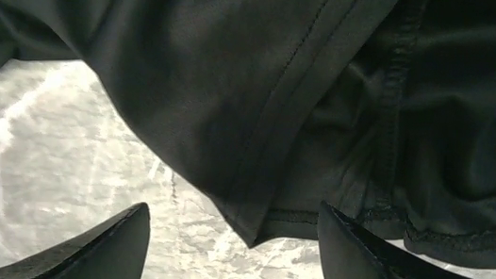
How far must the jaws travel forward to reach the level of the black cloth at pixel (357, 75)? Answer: That'd be 3.7 cm.
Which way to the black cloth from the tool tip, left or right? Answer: I'm going with right.
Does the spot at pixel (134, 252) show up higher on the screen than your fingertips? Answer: No.
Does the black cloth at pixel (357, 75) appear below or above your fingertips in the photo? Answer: In the photo, the black cloth at pixel (357, 75) is above the fingertips.
